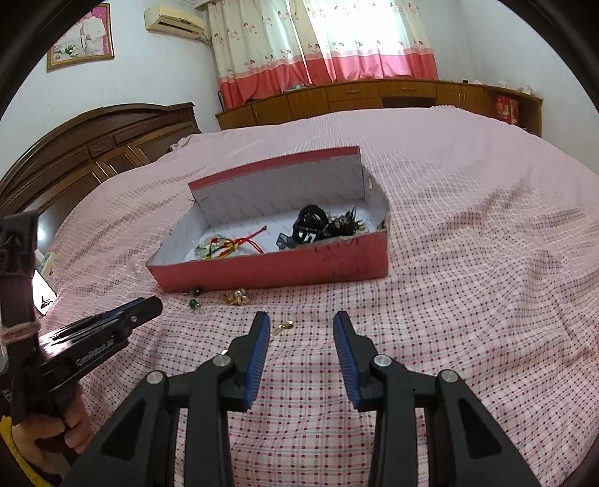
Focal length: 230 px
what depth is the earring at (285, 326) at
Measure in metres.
about 0.187 metres
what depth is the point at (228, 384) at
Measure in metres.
about 0.070 metres
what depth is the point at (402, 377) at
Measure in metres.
about 0.066 metres
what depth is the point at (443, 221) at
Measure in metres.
about 0.221 metres
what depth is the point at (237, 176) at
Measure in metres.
about 0.319 metres
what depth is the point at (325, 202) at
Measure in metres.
about 0.335 metres
